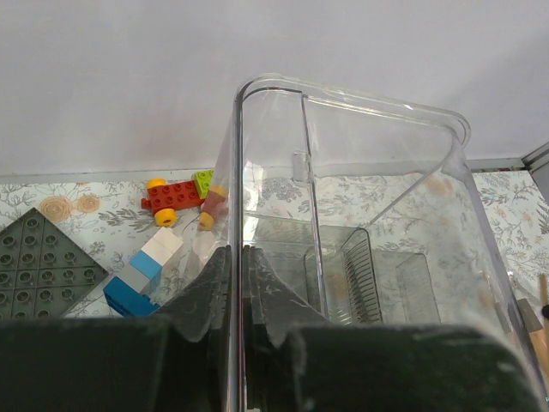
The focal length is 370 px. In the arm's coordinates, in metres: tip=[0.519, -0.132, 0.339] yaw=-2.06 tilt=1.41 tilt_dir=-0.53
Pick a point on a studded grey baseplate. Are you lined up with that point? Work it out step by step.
Studded grey baseplate: pixel (29, 274)
Spot straight below the gripper: (175, 365)
Error right in the image ≈ -0.177 m
Error up in the image ≈ 0.089 m
Image right, in the arm's axes = (cos(yaw), sin(yaw)) = (cos(-2.06), sin(-2.06)) = (-0.470, -0.883)
Image up, in the arm's axes = (-sin(yaw), cos(yaw)) = (0.883, -0.470)
Move = error right × image right + error up × image up = -0.177 × (-0.470, -0.883) + 0.089 × (0.883, -0.470) = (0.162, 0.114) m
Goal = tip + move = (0.519, -0.132) + (0.162, 0.114) = (0.681, -0.018) m
Length of the move = √(0.162² + 0.114²) = 0.198 m
Lined up (within 0.02 m)? 0.198 ≥ 0.02, so no
